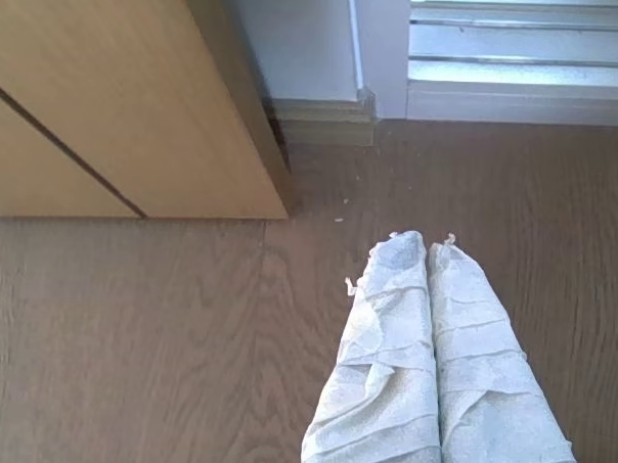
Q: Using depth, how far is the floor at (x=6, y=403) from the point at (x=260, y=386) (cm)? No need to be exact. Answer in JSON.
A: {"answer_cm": 26}
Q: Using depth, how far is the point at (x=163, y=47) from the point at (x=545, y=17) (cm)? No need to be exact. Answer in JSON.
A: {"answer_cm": 45}
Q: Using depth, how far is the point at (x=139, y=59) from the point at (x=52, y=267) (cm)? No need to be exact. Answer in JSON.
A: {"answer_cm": 38}
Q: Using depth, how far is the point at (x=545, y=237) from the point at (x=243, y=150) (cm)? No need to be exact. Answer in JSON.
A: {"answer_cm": 35}
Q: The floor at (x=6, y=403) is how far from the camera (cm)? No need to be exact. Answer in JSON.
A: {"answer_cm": 68}
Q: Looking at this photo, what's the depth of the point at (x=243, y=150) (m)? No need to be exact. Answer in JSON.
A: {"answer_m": 0.53}
